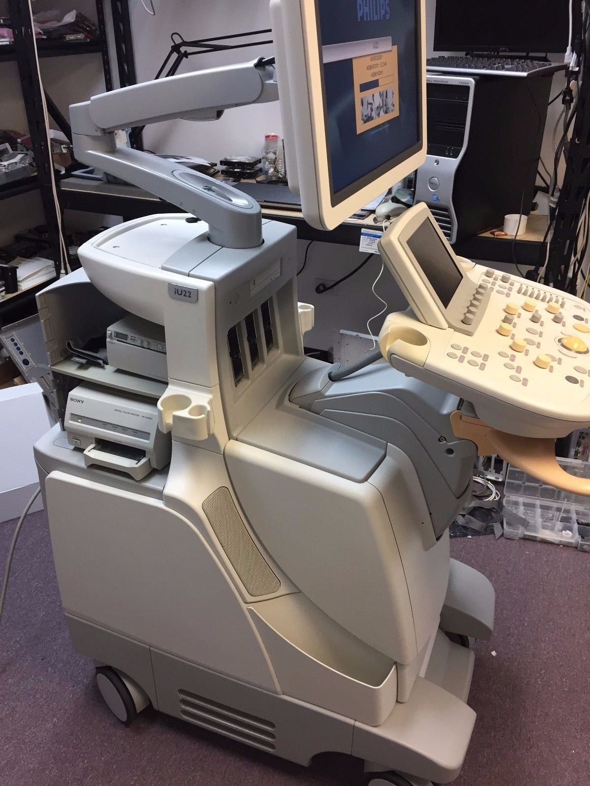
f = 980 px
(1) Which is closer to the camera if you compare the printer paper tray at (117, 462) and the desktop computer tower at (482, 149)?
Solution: printer paper tray
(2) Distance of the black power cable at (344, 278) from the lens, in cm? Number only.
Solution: 295.9
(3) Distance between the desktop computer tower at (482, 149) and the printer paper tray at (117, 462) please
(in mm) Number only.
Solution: 1080
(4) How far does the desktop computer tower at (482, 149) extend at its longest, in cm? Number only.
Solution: 38.6
